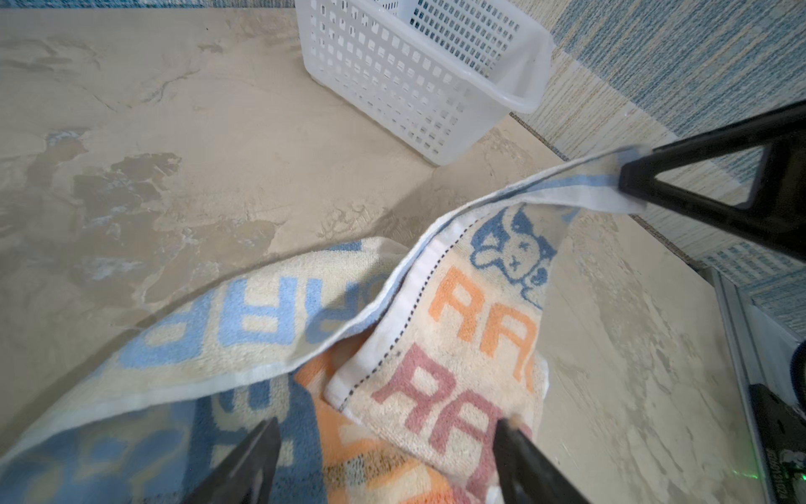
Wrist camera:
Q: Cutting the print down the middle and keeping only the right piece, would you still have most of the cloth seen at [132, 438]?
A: No
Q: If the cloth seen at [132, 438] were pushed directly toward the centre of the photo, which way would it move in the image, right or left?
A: Right
